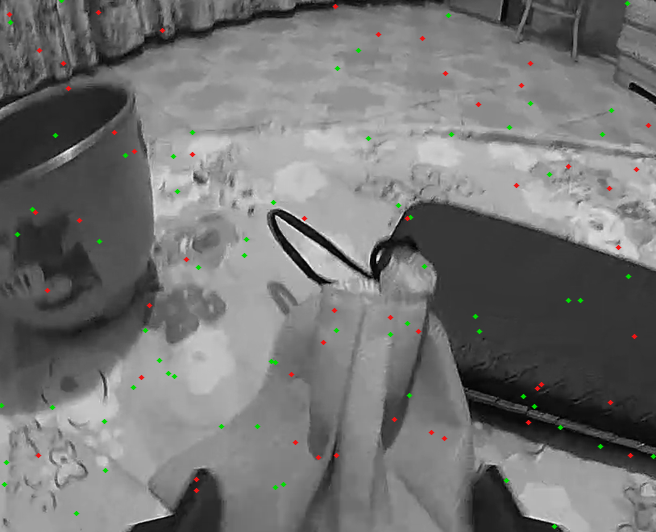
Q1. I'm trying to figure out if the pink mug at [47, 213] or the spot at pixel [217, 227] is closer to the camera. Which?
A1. pink mug at [47, 213]

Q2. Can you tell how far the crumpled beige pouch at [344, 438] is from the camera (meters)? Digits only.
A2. 0.100

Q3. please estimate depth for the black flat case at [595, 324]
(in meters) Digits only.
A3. 0.145

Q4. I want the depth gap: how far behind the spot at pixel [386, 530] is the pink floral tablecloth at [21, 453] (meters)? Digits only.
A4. 0.034

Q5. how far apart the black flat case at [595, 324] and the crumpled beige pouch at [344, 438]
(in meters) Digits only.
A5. 0.097

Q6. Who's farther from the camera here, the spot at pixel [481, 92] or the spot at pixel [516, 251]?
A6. spot at pixel [481, 92]

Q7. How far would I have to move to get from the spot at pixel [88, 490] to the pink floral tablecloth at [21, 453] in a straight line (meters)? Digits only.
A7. 0.031

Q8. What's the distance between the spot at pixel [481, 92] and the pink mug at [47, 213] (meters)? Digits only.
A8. 1.590

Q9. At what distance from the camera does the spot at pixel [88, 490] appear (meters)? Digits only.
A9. 0.121

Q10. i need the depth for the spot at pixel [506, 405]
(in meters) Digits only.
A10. 0.132

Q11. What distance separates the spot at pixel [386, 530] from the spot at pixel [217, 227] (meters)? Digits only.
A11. 0.142

